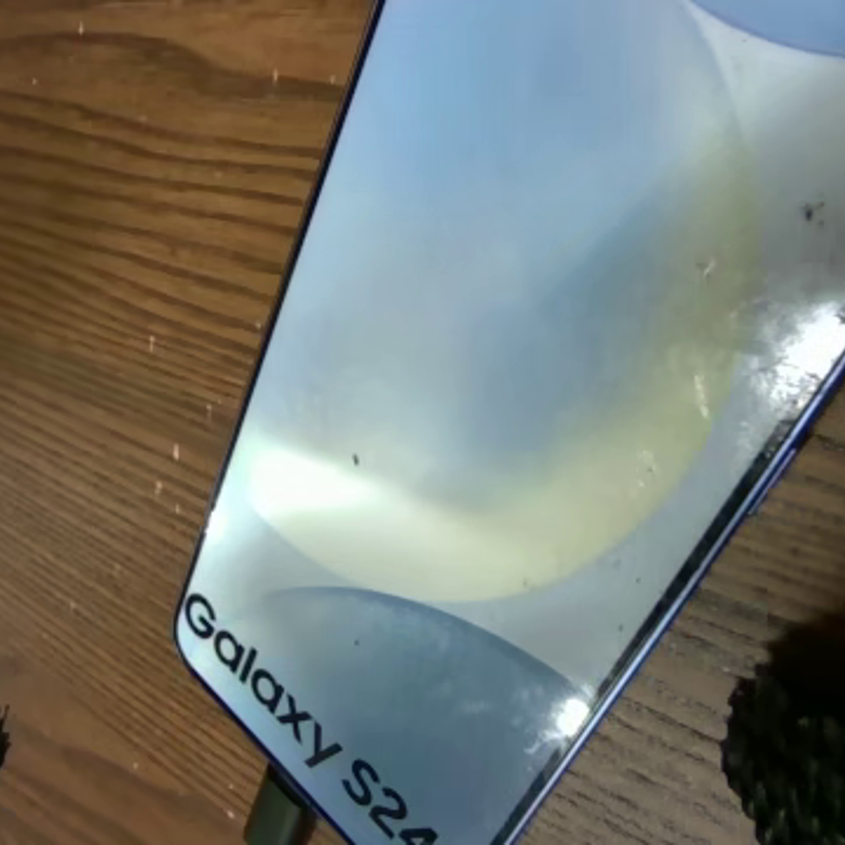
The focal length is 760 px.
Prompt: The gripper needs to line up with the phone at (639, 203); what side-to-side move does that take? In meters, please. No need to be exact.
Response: right by 0.03m

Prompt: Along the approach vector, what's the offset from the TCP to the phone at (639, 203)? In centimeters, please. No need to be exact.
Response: 2cm

